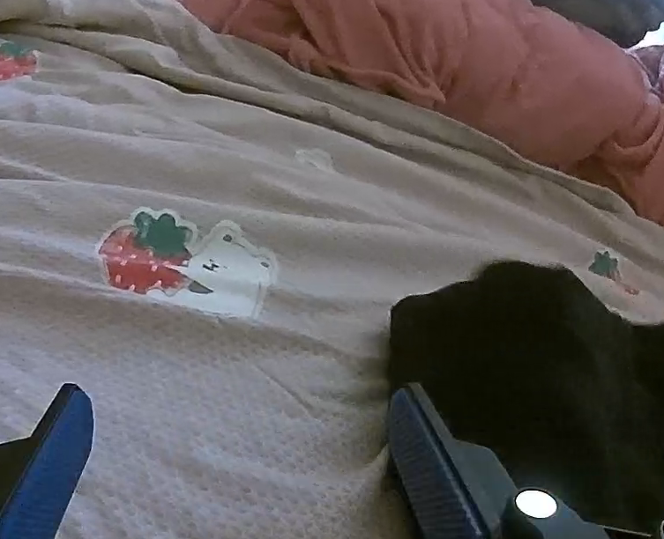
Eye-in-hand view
(1) Camera-to-point (130, 299) range?
1: 4.5 inches
2: 2.2 inches
3: 9.1 inches
4: 18.4 inches
Solution: 3: 9.1 inches
(2) How much distance separates the camera from point (18, 32)?
1: 16.0 inches
2: 1.5 inches
3: 7.3 inches
4: 3.3 inches
Solution: 1: 16.0 inches
(3) camera to point (71, 445) longer than camera to point (239, 282)?
1: Yes
2: No
Solution: 2: No
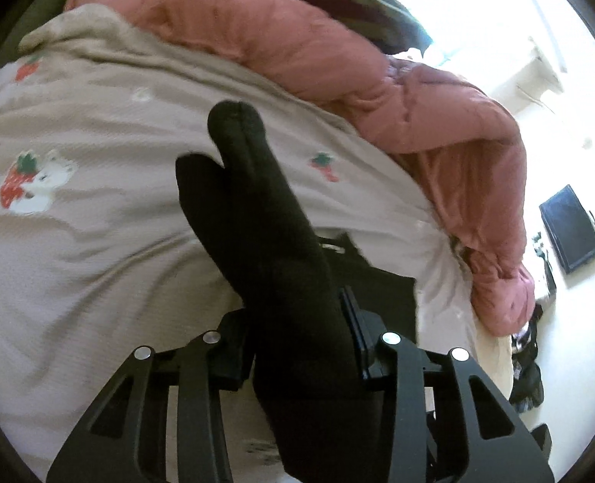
(4) Camera-to-point (292, 136) range?
1: 13.9 inches
2: 21.7 inches
Solution: 1: 13.9 inches
(5) How much distance separates the camera from point (397, 113)?
1: 9.2 inches
2: 3.2 inches
3: 15.6 inches
4: 5.5 inches
Solution: 3: 15.6 inches
(6) camera to point (288, 132) longer than camera to point (230, 429)?
1: No
2: Yes
Solution: 2: Yes
